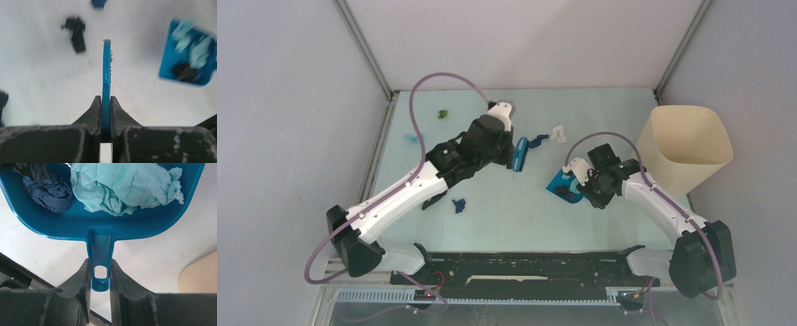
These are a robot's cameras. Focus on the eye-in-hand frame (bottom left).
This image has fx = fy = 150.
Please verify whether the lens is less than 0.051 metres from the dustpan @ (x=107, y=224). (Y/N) N
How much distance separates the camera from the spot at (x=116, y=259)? 0.235 metres
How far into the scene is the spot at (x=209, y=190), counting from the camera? 0.189 metres
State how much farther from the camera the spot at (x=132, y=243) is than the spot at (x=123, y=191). 0.130 metres
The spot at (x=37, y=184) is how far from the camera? 0.090 metres
